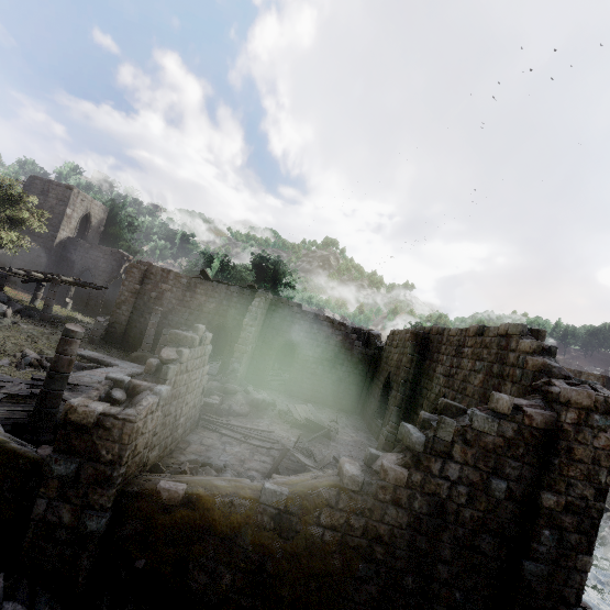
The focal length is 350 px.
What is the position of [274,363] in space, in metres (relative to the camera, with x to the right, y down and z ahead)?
(-3.09, 6.08, 36.44)

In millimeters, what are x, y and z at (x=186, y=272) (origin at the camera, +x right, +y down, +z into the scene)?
(-13955, -3840, 42563)

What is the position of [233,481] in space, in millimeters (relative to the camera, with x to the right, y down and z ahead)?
(-1539, 3872, 7689)

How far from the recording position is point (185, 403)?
1180cm

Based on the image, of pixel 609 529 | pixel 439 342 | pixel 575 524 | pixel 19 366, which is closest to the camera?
pixel 575 524

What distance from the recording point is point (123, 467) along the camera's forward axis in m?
7.01

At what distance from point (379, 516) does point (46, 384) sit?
949cm

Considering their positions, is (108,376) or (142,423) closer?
(142,423)

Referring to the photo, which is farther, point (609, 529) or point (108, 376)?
point (609, 529)

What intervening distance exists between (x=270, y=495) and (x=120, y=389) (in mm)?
4005

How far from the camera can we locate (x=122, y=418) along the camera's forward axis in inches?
274

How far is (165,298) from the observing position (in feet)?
89.5

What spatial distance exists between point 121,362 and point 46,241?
1934cm

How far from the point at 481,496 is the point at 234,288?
22.7 meters

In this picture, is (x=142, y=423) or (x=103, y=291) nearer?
(x=142, y=423)

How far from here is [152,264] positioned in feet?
89.9

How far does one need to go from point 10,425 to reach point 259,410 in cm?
1098

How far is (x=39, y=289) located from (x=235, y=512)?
28.5 meters

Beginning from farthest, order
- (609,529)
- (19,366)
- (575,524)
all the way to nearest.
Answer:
(609,529), (19,366), (575,524)

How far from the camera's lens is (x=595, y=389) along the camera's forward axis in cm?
770

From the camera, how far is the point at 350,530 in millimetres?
7244

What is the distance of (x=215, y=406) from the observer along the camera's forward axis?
16425 millimetres

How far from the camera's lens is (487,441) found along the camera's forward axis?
24.1 feet
